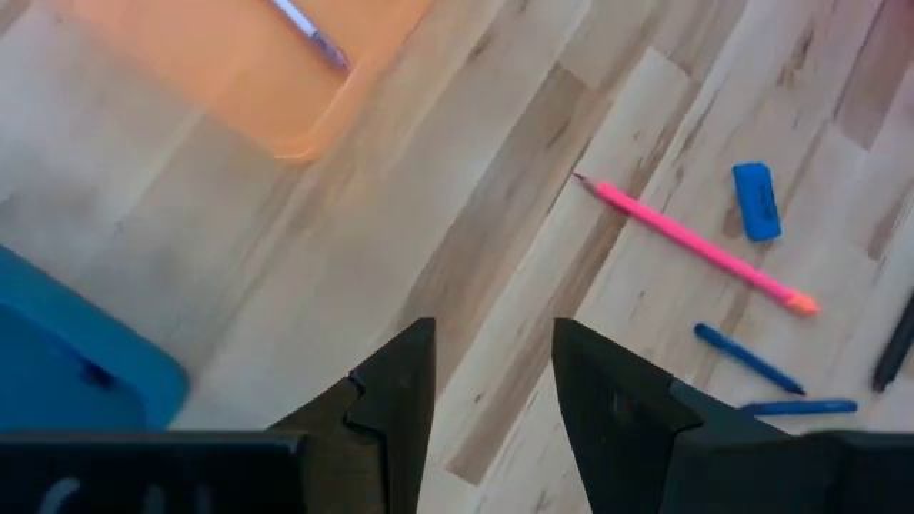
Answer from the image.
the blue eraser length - 5cm.
